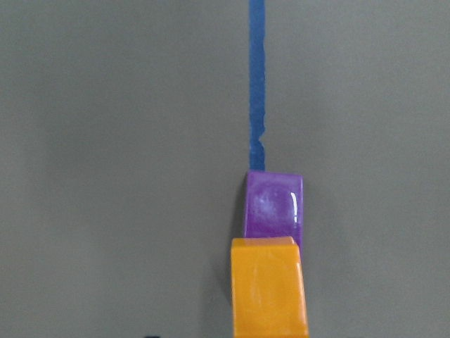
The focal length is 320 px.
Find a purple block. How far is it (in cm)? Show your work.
Pixel: (274, 198)
Edges: (245, 207), (302, 210)
Apparent span = √((302 - 245)² + (210 - 207)²) = 57 px
Real span ≈ 3.2 cm
Distance from the camera = focal length × real span / apparent span = 320 × 3.2 / 57 = 18.0 cm
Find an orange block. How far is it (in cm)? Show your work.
Pixel: (269, 306)
Edges: (232, 290), (303, 286)
Apparent span = √((303 - 232)² + (290 - 286)²) = 71 px
Real span ≈ 3.2 cm
Distance from the camera = focal length × real span / apparent span = 320 × 3.2 / 71 = 14.4 cm
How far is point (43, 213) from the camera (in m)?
0.212
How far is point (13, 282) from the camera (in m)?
0.217
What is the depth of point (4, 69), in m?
0.210
